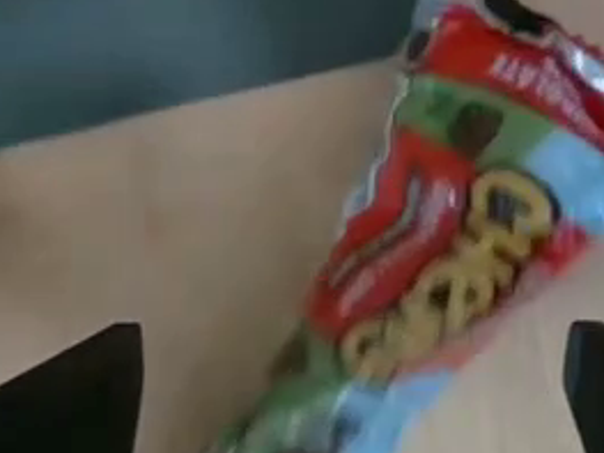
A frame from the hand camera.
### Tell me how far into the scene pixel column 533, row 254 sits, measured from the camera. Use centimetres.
9.7cm

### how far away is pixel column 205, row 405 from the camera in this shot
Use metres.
0.131m

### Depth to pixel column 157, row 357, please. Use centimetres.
12.7cm

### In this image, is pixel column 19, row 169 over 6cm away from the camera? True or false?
true

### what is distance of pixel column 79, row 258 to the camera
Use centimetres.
12.2cm

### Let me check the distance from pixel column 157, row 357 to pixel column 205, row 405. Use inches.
0.5in

